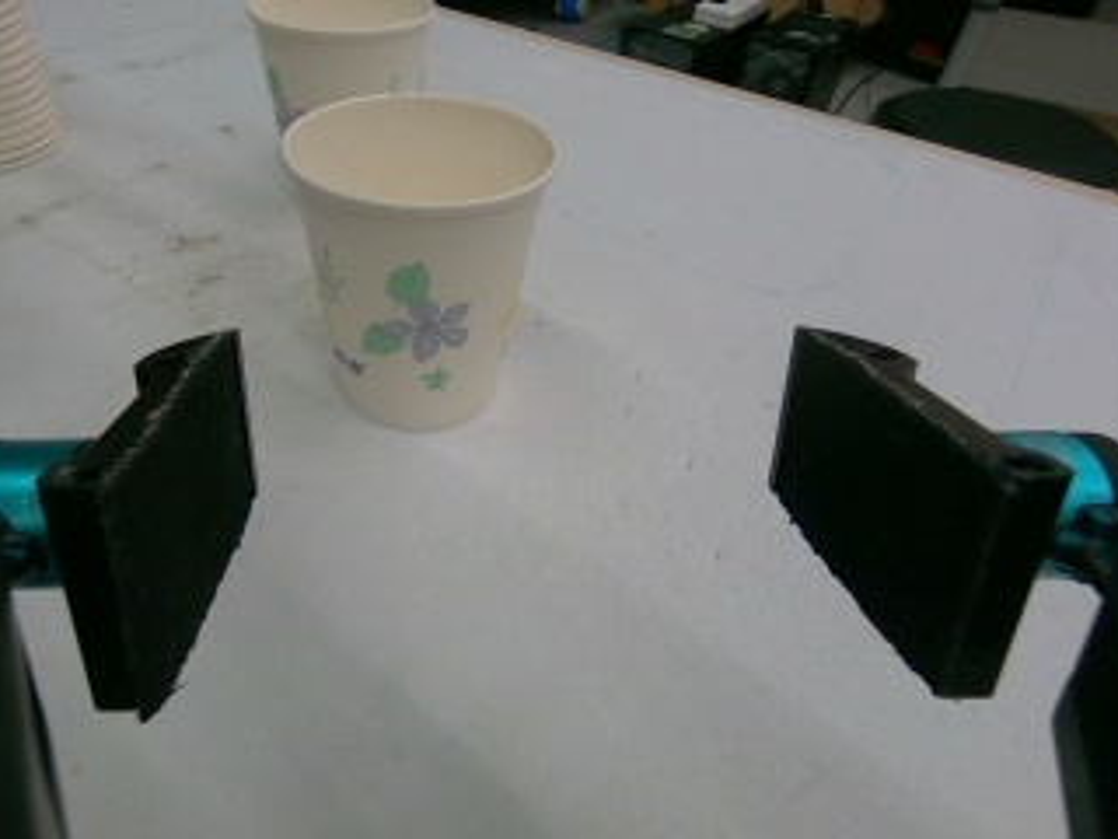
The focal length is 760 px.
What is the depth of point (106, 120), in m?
0.399
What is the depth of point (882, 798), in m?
0.160
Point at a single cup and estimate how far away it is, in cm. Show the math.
Position in the image: (340, 54)
Endpoints: (263, 64), (424, 64)
Span in the image = 424 - 263 = 161 px
Real span: about 6.1 cm
Depth = focal length * real span / span in the image = 760 * 6.1 / 161 = 28.8 cm
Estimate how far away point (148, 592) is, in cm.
7.7
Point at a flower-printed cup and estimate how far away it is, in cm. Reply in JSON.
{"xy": [420, 253], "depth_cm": 19.0}
